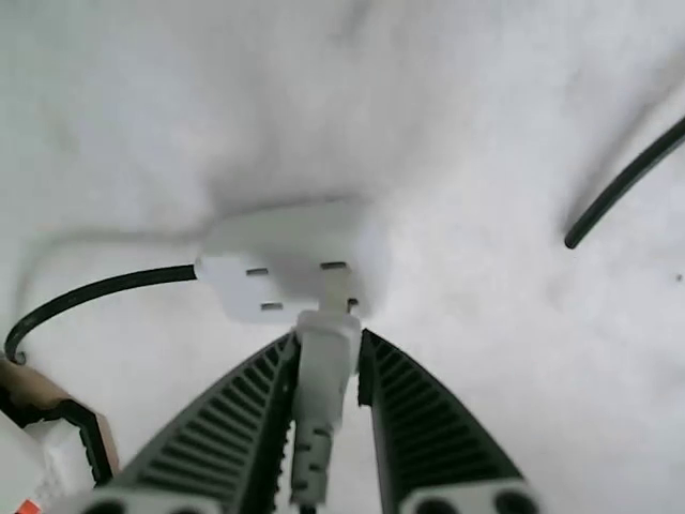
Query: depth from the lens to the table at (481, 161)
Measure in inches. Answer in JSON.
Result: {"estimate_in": 4.6}
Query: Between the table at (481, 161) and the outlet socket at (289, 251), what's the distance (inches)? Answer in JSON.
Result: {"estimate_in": 2.2}
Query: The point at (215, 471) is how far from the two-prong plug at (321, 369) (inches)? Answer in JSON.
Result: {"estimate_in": 1.5}
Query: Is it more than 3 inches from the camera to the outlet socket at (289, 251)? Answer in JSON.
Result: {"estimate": true}
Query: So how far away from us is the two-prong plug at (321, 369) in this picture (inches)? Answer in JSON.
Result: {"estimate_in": 4.5}
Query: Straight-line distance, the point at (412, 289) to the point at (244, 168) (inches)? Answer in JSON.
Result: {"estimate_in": 2.4}
